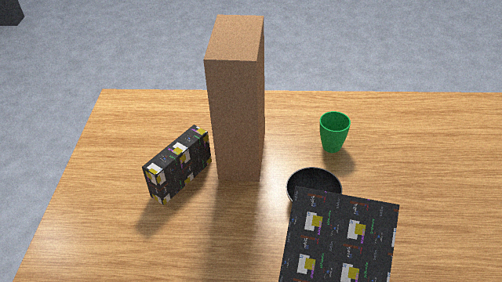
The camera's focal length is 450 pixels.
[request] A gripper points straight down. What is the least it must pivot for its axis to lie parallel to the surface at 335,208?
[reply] ~56 deg
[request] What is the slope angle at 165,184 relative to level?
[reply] ~90 deg
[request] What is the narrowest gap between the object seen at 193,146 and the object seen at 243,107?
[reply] ~1.8 centimetres
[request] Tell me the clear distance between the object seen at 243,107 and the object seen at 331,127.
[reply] ~10.0 centimetres
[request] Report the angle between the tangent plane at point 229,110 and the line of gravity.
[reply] ~0 deg
